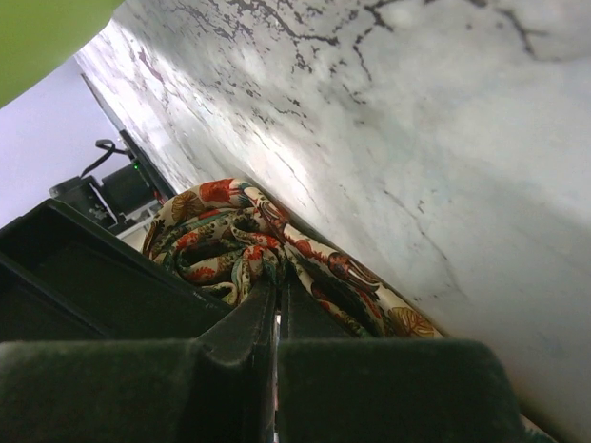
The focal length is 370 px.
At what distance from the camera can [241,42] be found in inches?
3.20

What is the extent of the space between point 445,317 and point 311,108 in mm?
49

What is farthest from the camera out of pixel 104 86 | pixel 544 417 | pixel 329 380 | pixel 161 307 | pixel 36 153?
pixel 36 153

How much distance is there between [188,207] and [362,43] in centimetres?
11.1

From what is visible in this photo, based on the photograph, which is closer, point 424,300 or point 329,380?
point 329,380

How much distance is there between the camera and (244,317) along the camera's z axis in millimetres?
93

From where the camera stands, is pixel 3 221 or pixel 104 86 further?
pixel 3 221

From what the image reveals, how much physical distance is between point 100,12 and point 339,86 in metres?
0.054

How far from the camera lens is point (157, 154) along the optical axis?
0.356 metres

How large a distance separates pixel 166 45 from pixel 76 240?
0.074 m

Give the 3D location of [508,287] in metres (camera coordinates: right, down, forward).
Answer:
(0.031, 0.010, 0.053)

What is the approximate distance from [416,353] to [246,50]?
0.238ft

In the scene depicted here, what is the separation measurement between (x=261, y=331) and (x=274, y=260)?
0.139ft

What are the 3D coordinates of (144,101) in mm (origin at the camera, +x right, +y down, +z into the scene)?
(-98, -78, 242)

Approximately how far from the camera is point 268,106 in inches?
3.47

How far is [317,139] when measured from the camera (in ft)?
0.253

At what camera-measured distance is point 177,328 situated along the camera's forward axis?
107 mm

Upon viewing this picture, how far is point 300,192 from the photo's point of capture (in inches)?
4.02

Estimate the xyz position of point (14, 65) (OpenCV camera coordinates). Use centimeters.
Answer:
(-5.3, -3.0, 7.1)

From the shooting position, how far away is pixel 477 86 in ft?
0.132

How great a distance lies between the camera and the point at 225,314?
0.109 meters

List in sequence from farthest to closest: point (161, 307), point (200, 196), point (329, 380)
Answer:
1. point (200, 196)
2. point (161, 307)
3. point (329, 380)

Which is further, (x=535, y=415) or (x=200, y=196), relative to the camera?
(x=200, y=196)
